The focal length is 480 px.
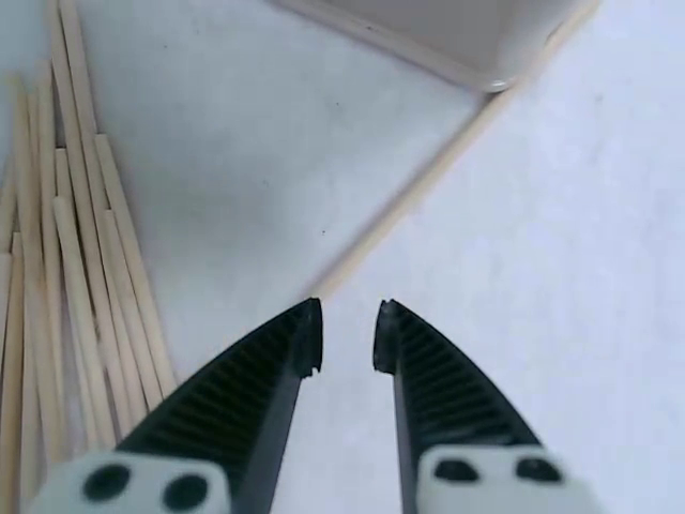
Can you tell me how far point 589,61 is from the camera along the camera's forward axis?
180mm

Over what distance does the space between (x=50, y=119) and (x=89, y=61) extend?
2.5cm

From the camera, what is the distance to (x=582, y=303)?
0.595ft

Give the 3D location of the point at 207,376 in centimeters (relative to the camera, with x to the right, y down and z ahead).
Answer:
(-3.1, 2.5, 10.3)

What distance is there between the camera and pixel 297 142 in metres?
0.180

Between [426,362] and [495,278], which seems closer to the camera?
[426,362]

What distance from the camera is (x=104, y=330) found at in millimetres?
178

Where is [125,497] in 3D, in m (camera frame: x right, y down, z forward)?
(-0.033, 0.034, 0.070)

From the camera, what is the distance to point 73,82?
0.177 meters

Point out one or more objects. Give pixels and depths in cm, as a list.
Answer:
- stray chopstick (450,162): 18.0 cm

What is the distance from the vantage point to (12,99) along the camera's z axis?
0.584 feet

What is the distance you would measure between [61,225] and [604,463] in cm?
21.8

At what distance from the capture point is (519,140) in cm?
18.0

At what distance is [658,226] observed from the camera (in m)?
0.181

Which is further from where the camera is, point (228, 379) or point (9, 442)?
point (9, 442)

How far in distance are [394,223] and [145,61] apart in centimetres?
11.0

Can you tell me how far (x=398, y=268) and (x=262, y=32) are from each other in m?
0.101

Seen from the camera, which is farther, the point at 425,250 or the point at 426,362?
the point at 425,250
